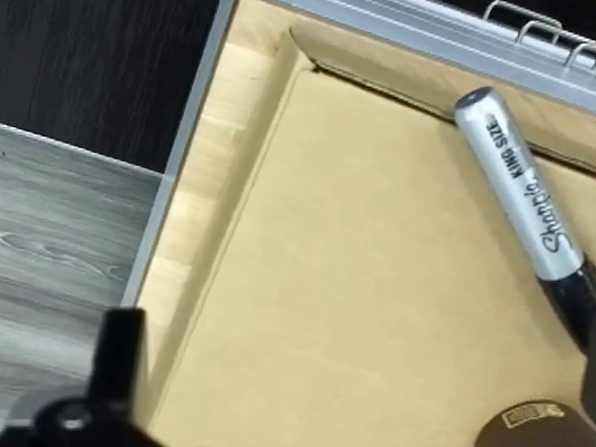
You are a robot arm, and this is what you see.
Prompt: Depth of the spot at x=344, y=381 from the viewer (cm)?
Response: Roughly 40.3 cm.

Prompt: Depth of the spot at x=450, y=162 from the viewer (cm)?
Response: Roughly 37.0 cm.

Prompt: Depth of the spot at x=305, y=230 from the viewer (cm)?
Response: Roughly 37.3 cm.

